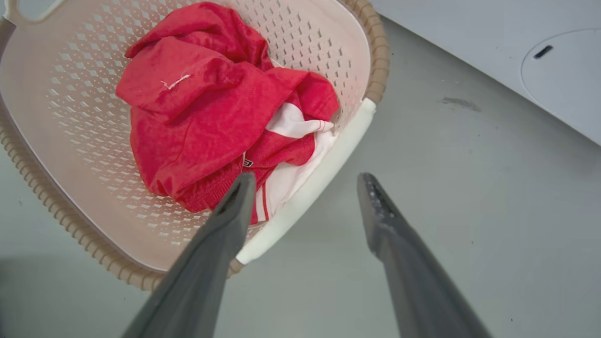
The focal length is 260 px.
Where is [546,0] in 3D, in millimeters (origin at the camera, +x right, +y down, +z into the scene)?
(183, -126, 181)

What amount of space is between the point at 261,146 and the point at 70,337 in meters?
0.33

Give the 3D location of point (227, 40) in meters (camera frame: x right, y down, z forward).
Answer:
(-0.085, -0.148, 0.296)

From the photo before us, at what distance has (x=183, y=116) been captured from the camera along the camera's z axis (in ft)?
0.91

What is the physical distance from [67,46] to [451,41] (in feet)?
1.36

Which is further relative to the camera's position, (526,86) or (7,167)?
(7,167)

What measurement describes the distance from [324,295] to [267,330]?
0.07 meters

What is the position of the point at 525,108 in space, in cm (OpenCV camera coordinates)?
(26.8, -7.2, 29.9)

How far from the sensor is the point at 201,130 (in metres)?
0.28

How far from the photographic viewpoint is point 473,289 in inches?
10.74

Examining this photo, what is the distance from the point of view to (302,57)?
0.28 m

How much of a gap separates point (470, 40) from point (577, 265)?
268 millimetres

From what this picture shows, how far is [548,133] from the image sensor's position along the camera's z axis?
11.51 inches

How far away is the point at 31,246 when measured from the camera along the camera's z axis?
0.33 m

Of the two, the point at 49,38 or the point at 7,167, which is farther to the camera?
the point at 7,167

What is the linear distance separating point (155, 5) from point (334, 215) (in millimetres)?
335

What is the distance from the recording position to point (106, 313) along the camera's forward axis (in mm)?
302

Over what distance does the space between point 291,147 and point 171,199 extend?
0.443ft

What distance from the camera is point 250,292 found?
29.3 cm

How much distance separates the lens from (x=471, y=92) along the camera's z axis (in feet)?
1.01
